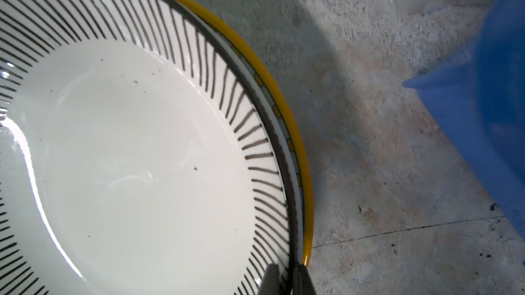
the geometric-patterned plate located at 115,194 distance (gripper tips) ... 10.2 centimeters
